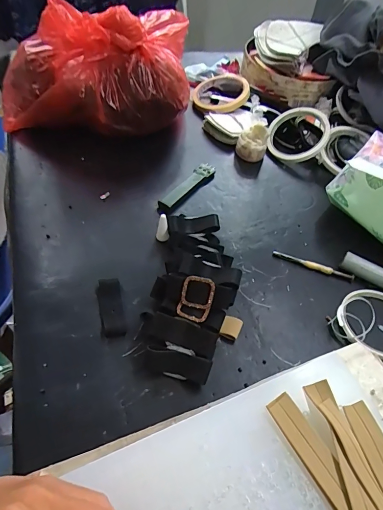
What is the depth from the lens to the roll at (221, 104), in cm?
57.9
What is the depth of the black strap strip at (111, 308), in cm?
34.3
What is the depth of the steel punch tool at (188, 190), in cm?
45.7
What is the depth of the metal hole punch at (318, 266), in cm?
40.6
